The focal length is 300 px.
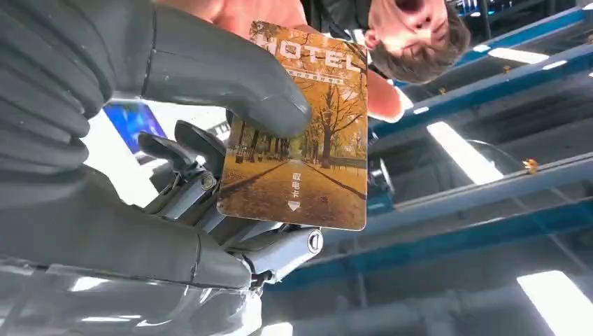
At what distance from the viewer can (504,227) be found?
2043mm

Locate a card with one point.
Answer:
[298, 134]

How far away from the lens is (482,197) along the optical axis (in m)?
2.254

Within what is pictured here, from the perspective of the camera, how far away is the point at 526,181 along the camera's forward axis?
214.2 centimetres

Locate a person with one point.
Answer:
(391, 43)

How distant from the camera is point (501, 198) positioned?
2243 mm
